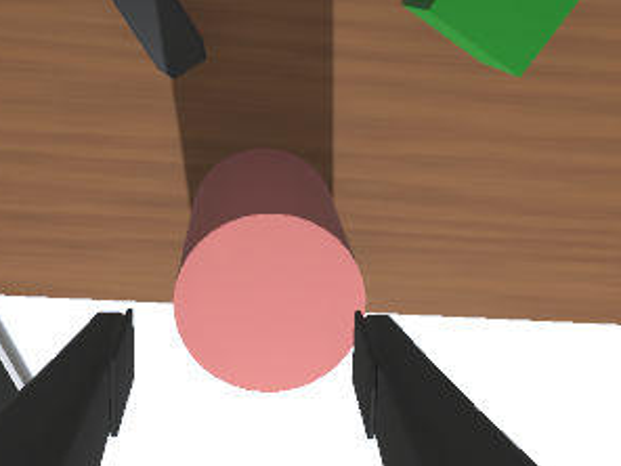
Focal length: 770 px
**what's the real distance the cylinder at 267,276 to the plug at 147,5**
4.0 in

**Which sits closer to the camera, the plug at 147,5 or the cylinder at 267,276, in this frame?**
the cylinder

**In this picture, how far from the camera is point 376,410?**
4.0 in

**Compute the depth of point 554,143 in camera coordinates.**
11.1 in

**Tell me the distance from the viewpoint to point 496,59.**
9.1 in

